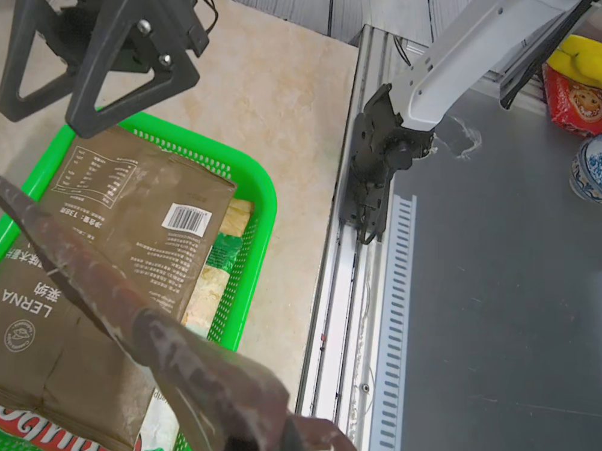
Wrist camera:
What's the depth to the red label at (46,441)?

I'd say 13.1in.

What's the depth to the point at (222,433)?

I'd say 3.7in.

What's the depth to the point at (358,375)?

I'd say 21.1in.

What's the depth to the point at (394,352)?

I'd say 22.1in.

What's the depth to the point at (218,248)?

I'd say 17.5in.

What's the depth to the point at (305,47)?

I'd say 28.2in.

